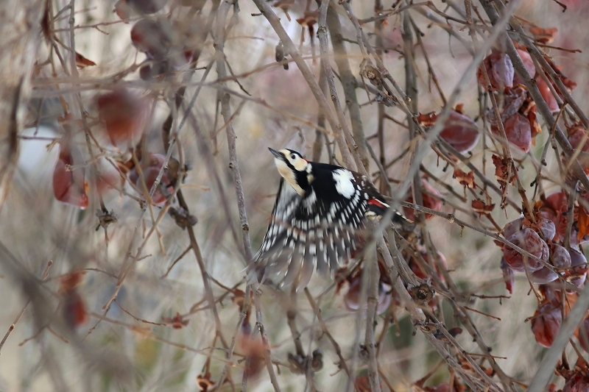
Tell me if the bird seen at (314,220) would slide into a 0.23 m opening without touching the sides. Yep
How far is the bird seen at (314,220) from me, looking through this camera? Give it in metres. Approx. 0.914 m
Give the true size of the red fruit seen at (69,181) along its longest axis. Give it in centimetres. Approx. 5.8 cm
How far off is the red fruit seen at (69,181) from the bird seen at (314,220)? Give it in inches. Approx. 9.5 in
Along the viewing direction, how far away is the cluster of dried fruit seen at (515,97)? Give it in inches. Approx. 32.6 in
